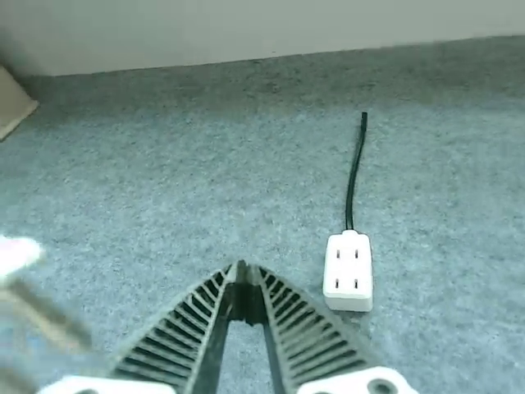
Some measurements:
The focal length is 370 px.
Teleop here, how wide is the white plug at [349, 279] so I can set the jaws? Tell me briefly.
Edge to edge, the white plug at [349, 279] spans 0.030 m.

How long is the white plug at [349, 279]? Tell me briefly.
The object referred to as the white plug at [349, 279] is roughly 0.053 m long.

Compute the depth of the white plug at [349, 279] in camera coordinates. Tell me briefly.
The distance from the camera to the white plug at [349, 279] is 0.231 m.

